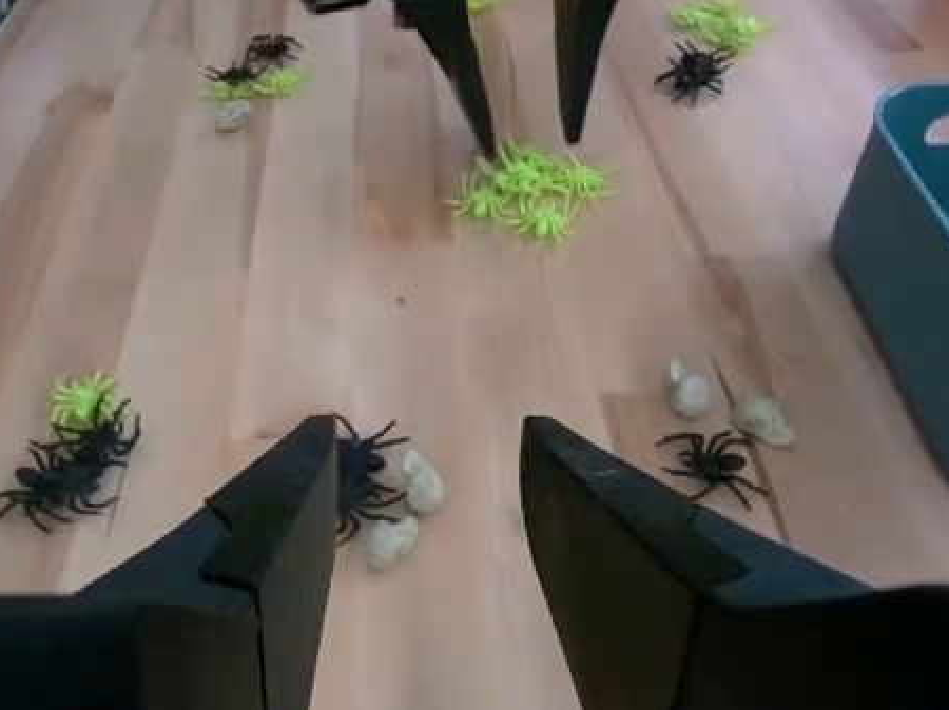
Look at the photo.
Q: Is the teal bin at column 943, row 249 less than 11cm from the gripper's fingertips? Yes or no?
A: no
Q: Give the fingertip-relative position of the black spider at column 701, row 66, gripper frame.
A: Head 15.9cm right, 6.4cm up and 29.2cm forward.
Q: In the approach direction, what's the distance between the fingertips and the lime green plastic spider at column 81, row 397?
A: About 12.9cm.
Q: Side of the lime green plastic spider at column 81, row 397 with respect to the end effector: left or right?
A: Should be left.
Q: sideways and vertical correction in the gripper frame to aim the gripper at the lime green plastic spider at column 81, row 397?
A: Move 11.9cm left and 5.2cm down.
